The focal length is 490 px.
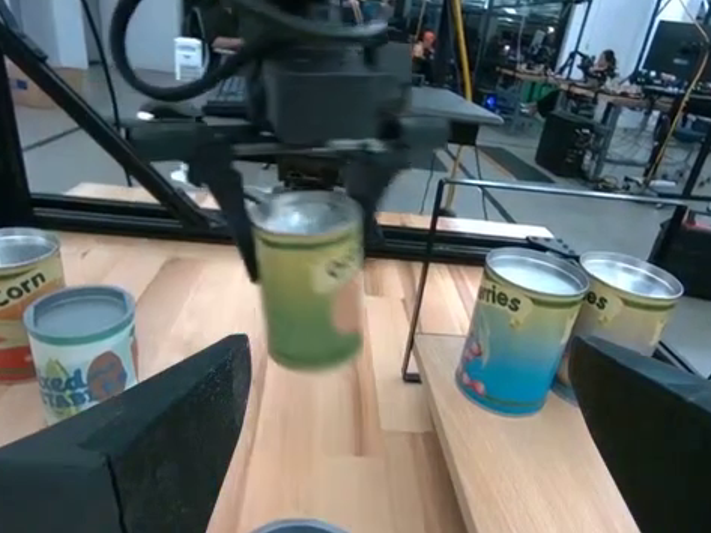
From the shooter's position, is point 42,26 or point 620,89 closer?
point 620,89

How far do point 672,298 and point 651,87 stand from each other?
407.4 cm

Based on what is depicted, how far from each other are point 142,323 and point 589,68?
4739 mm

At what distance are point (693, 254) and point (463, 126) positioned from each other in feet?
6.595

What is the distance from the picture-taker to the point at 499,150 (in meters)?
4.553

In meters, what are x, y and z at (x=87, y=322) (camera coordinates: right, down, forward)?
(-0.178, 0.037, 0.329)

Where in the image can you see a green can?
[308, 281]

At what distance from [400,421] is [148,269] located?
13.07 inches

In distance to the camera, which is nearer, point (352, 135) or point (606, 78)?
point (352, 135)

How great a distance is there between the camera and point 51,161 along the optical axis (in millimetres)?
2936

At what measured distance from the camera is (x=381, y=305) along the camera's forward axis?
1.755ft

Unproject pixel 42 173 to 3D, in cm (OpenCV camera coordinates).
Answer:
(-173.1, -51.7, 274.6)

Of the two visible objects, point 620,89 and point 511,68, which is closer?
point 620,89

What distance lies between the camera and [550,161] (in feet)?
13.943

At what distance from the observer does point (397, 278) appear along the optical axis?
23.34 inches

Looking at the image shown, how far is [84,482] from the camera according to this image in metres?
0.054

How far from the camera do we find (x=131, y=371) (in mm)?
340

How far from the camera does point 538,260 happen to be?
330mm
